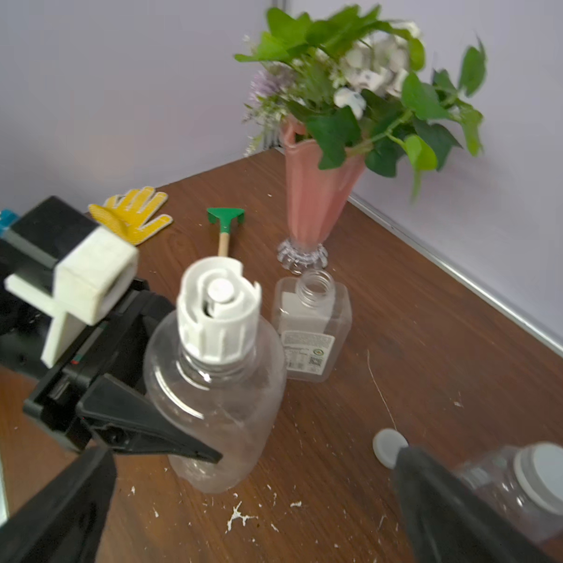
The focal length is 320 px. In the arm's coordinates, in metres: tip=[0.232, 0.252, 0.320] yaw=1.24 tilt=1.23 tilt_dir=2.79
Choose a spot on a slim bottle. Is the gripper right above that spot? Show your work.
Slim bottle: pixel (525, 486)
Going straight down, the gripper lands: below the image
Gap right in the image ≈ 0.218 m
Gap up in the image ≈ 0.034 m
Image right, in the arm's axes = (cos(yaw), sin(yaw)) = (cos(1.24), sin(1.24)) = (0.325, 0.946)
Image up, in the arm's axes = (-sin(yaw), cos(yaw)) = (-0.946, 0.325)
Move = gap right * image right + gap up * image up = 0.218 * (0.325, 0.946) + 0.034 * (-0.946, 0.325) = (0.039, 0.217) m
New position = tip + move = (0.232, 0.252) + (0.039, 0.217) = (0.271, 0.469) m
Distance to move = sqrt(0.039^2 + 0.217^2) = 0.220 m
Lined up (within 0.02 m)? 0.220 >= 0.02, so no
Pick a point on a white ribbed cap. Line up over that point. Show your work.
White ribbed cap: pixel (218, 317)
Going straight down, the gripper lands: below the image
Gap right in the image ≈ -0.009 m
Gap up in the image ≈ 0.040 m
Image right, in the arm's axes = (cos(yaw), sin(yaw)) = (cos(1.24), sin(1.24)) = (0.325, 0.946)
Image up, in the arm's axes = (-sin(yaw), cos(yaw)) = (-0.946, 0.325)
Move = gap right * image right + gap up * image up = -0.009 * (0.325, 0.946) + 0.040 * (-0.946, 0.325) = (-0.041, 0.004) m
New position = tip + move = (0.232, 0.252) + (-0.041, 0.004) = (0.191, 0.256) m
Distance to move = sqrt((-0.041)^2 + 0.004^2) = 0.041 m
Lined up to begin with (within 0.02 m)? 0.041 >= 0.02, so no
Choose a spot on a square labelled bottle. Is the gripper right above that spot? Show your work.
Square labelled bottle: pixel (309, 327)
Going straight down, the gripper lands: below the image
Gap right in the image ≈ 0.084 m
Gap up in the image ≈ 0.183 m
Image right, in the arm's axes = (cos(yaw), sin(yaw)) = (cos(1.24), sin(1.24)) = (0.325, 0.946)
Image up, in the arm's axes = (-sin(yaw), cos(yaw)) = (-0.946, 0.325)
Move = gap right * image right + gap up * image up = 0.084 * (0.325, 0.946) + 0.183 * (-0.946, 0.325) = (-0.146, 0.139) m
New position = tip + move = (0.232, 0.252) + (-0.146, 0.139) = (0.086, 0.391) m
Distance to move = sqrt((-0.146)^2 + 0.139^2) = 0.202 m
Lined up (within 0.02 m)? 0.202 >= 0.02, so no
